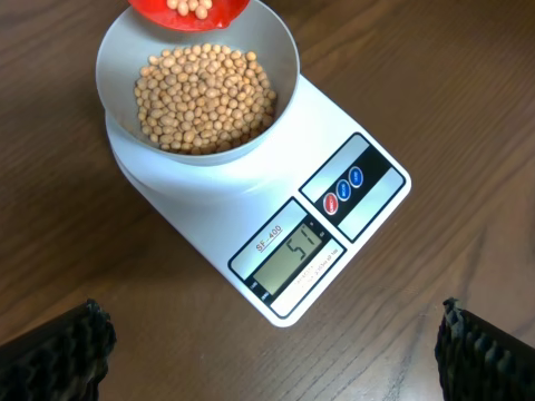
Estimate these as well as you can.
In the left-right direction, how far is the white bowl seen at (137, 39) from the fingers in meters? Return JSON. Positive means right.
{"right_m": -0.091}
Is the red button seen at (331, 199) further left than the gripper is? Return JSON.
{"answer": false}
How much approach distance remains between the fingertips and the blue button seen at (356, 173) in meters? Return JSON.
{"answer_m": 0.184}
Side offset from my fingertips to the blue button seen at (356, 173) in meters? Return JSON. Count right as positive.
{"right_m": 0.058}
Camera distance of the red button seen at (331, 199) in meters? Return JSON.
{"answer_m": 0.266}
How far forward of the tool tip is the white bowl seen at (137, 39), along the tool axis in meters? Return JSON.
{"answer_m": 0.184}
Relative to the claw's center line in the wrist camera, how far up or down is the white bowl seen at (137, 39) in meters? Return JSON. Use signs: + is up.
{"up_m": 0.063}
